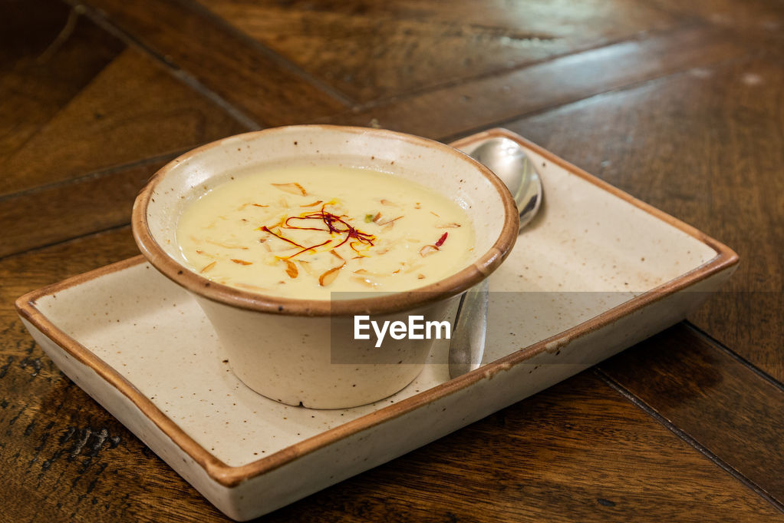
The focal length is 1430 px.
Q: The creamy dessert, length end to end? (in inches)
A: around 3 inches
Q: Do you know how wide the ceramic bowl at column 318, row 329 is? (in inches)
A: around 3 inches
